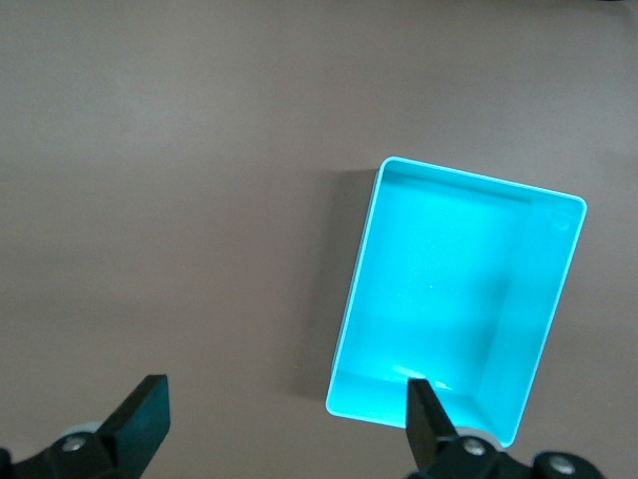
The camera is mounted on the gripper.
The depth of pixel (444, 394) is 60 centimetres.
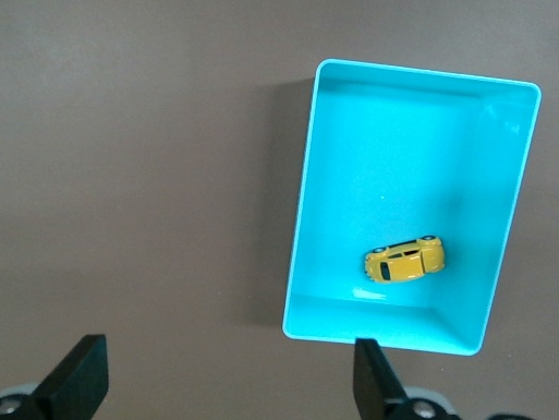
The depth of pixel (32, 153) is 54 centimetres.
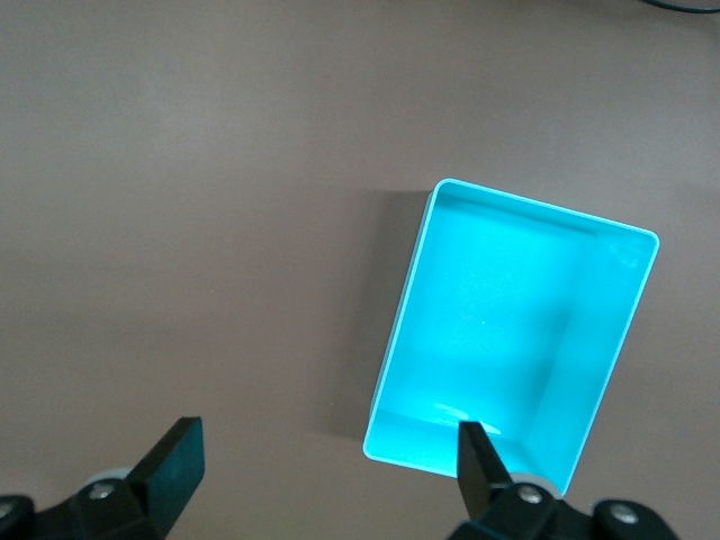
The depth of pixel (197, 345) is 57 centimetres.
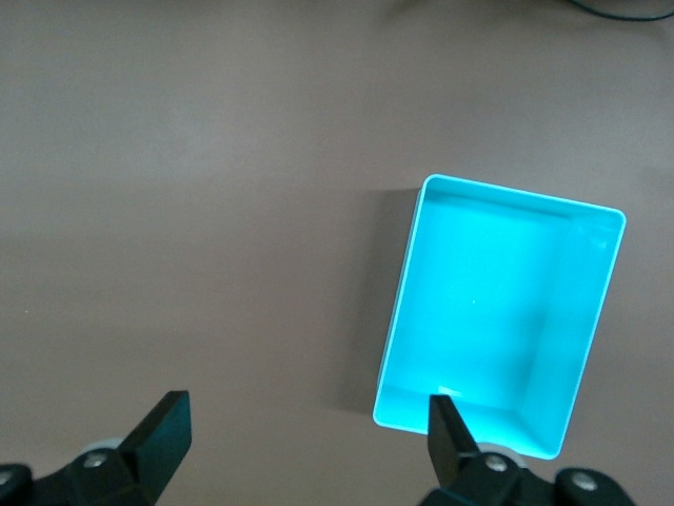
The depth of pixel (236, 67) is 57 centimetres.
